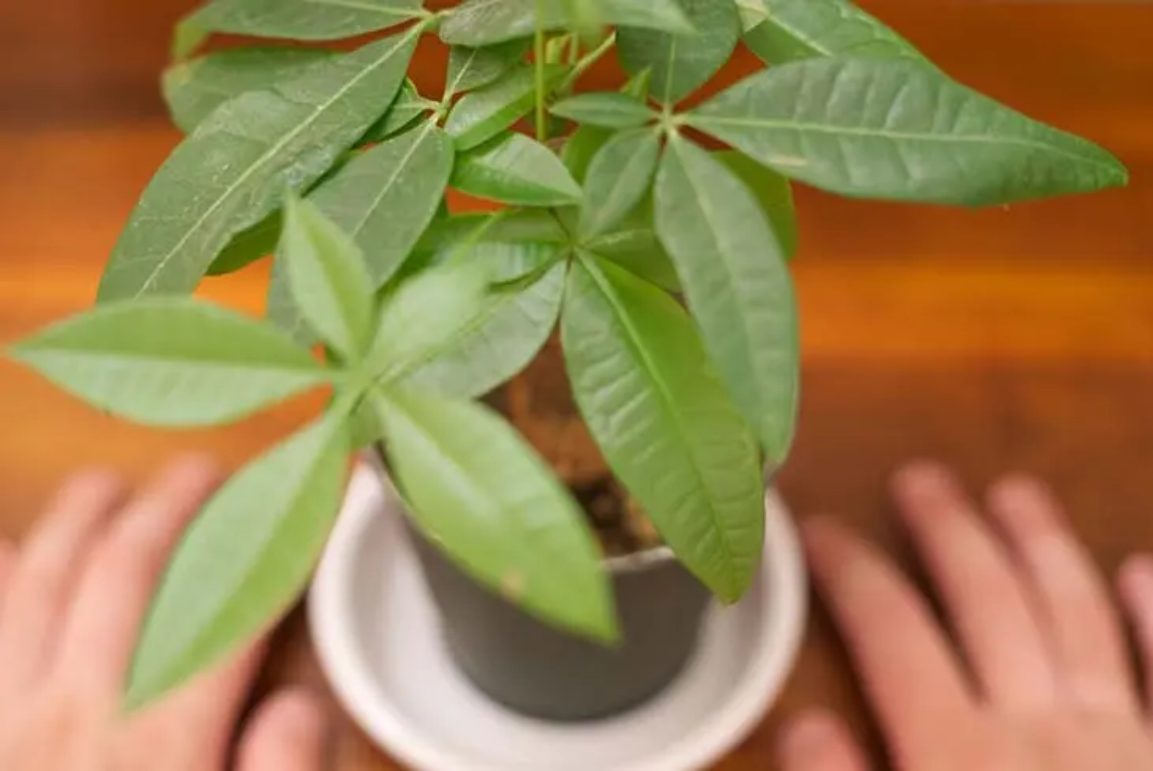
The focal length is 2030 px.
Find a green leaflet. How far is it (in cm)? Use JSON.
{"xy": [899, 135], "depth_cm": 46.2}
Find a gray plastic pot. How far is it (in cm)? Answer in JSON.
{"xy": [569, 659], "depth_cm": 63.9}
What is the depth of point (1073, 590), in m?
0.695
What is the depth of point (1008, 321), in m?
0.752
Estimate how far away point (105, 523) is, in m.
0.719
